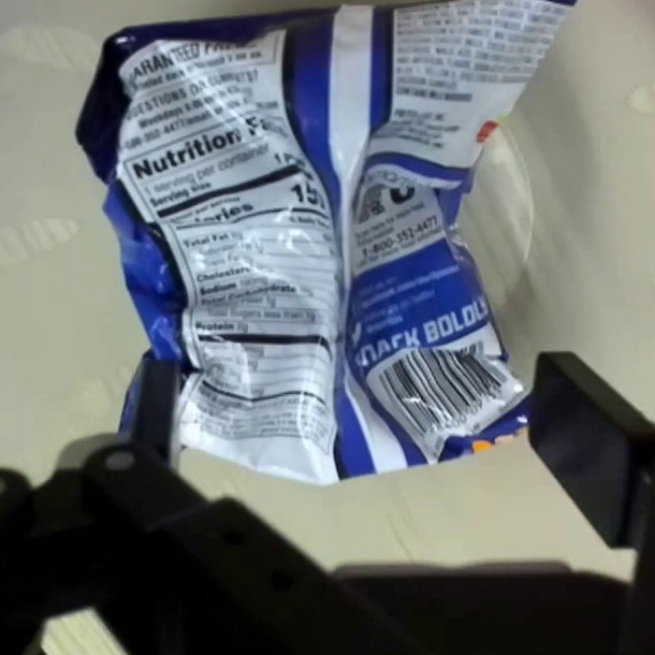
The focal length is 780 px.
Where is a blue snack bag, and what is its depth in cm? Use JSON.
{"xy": [284, 130], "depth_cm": 17.2}
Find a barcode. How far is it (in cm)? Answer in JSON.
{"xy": [441, 384], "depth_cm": 21.1}
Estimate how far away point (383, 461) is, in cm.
20.4
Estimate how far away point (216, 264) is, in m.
0.194
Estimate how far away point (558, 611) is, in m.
0.087
